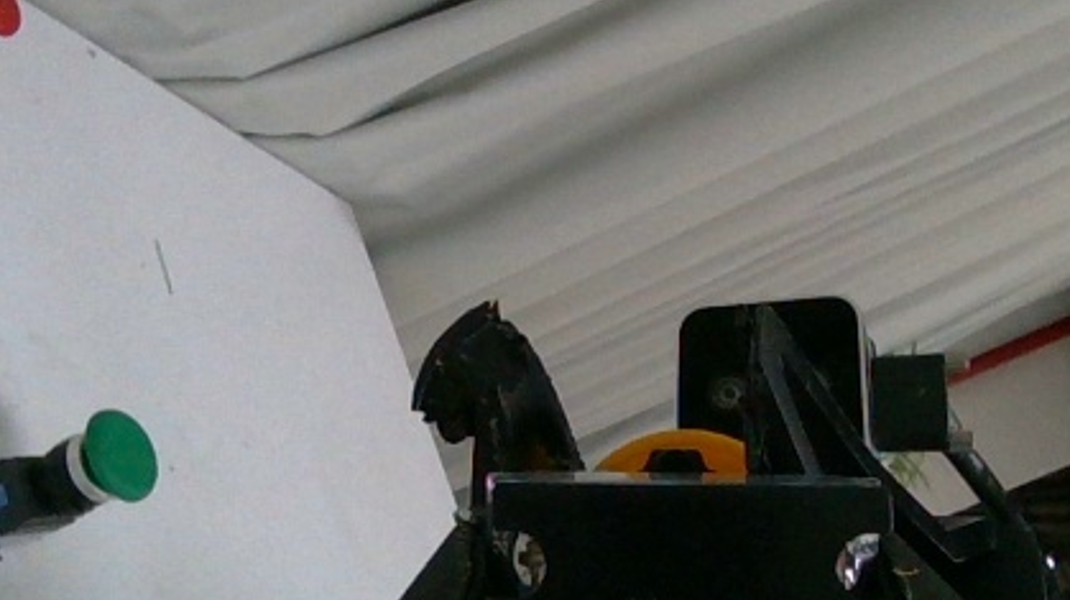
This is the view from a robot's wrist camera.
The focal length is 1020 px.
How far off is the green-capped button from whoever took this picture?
39.2 centimeters
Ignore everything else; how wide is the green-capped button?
3.6 centimeters
